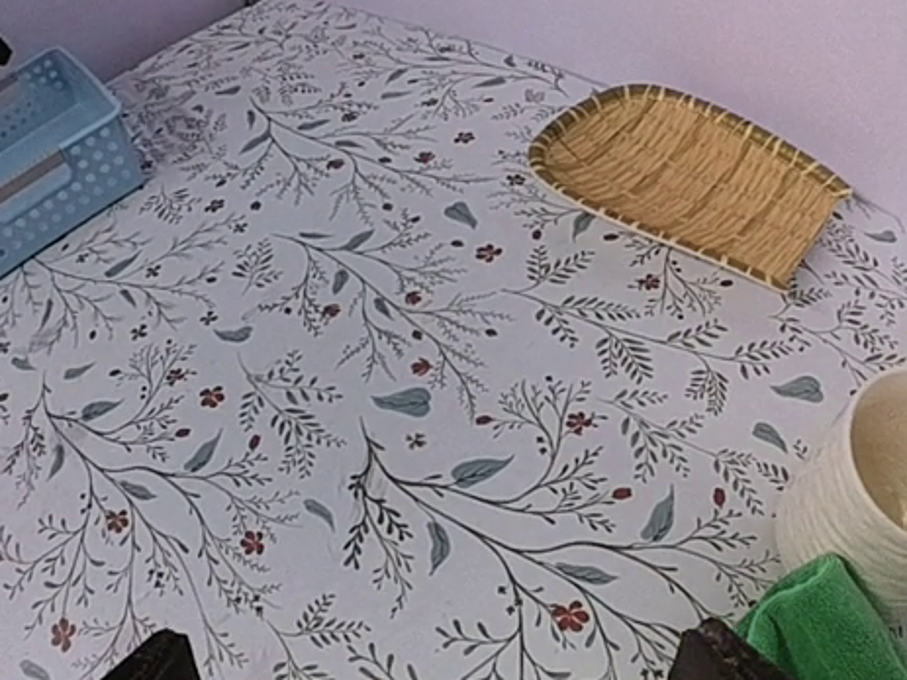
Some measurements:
Operator: If the green towel at (x=813, y=624) were knocked straight sideways toward the farther of the photo's left and right edges, which edge would it head for, right or left? Format: JSON
Robot: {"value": "left"}
Operator: If the green towel at (x=813, y=624) were dragged vertically to the bottom of the photo, would the bottom-right quarter contain it? Format: JSON
Robot: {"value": "yes"}
Operator: For someone behind the camera facing the same way, is the basket at (x=657, y=161) on their left-hand side? Format: JSON
Robot: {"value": "no"}
